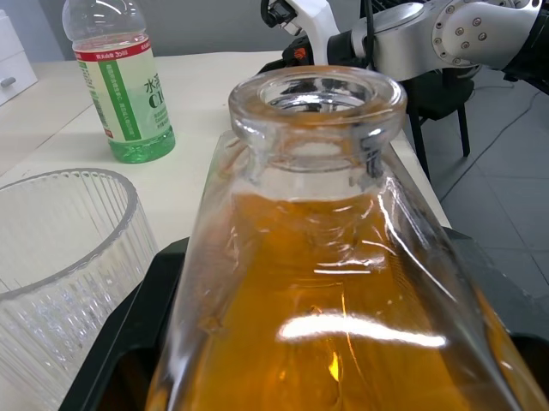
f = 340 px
1. Distance, the surface at 18,64 to the surface at 108,193 in inches? Roughly is fine.
21 inches
2. Quick one: depth of the surface at 15,372 in inches? Roughly is fine.
5 inches
3. What's the spatial distance between the surface at 455,18 and the surface at 15,372 in inches? Roughly is fine.
14 inches
